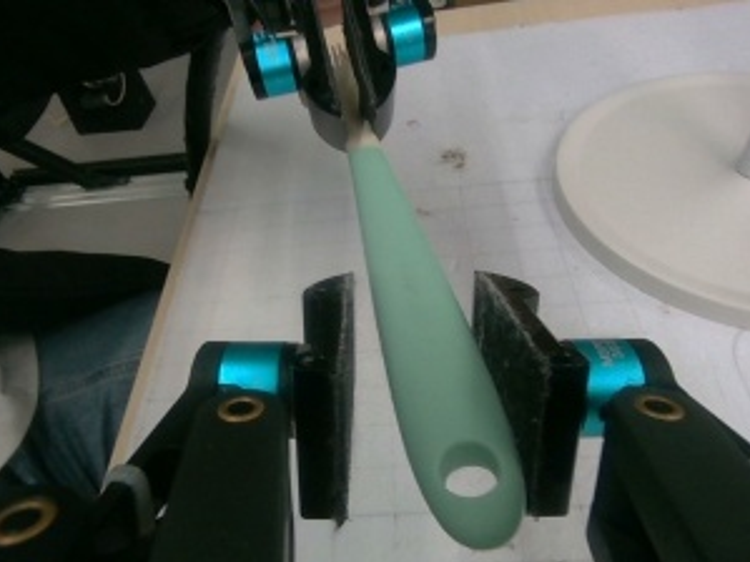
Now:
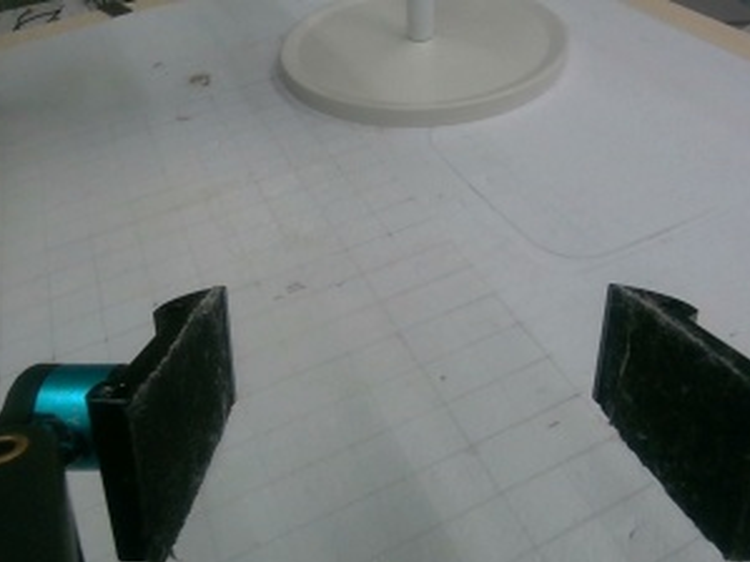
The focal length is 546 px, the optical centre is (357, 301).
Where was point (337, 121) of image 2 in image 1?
[607, 274]
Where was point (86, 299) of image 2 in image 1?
hidden
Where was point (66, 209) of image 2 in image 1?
[278, 302]
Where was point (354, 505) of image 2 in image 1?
out of view
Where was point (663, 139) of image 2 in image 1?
out of view
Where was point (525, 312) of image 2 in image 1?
out of view
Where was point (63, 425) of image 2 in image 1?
on the gripper
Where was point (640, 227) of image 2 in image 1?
out of view
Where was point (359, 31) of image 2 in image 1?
[668, 139]
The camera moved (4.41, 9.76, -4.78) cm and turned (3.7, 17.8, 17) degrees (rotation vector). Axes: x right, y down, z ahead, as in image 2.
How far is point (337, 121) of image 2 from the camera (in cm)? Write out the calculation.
Match in image 1: (607, 274)
Lens distortion: small
Without the rotation = (607, 274) rotated by (-3.7, -17.8, -17) degrees = (412, 268)
Shift in y = 268 - 121 = 147 px
Pixels from centre = 268 - 301 = -33 px
Depth = (focal length * move down - pixels from centre * move ahead) / shift = (546 * 9.76 - (-33) * (-4.78)) / 147 = (5328.96 - 157.74) / 147 = 5171.22 / 147 = 35.2 cm
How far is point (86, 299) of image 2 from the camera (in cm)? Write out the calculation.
Match in image 1: hidden, so can't triangulate
Depth: about 26.4 cm
